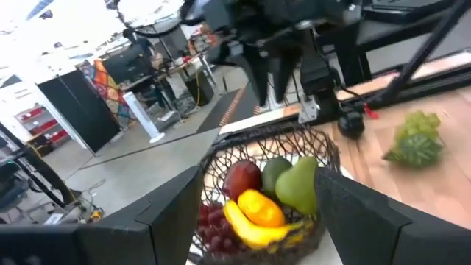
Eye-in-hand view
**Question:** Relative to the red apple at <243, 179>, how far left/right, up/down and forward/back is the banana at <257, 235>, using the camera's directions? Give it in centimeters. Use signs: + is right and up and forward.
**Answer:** [1.9, -6.2, -10.9]

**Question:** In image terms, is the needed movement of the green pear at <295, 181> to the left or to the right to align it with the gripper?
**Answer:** left

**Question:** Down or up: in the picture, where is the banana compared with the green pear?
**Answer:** down

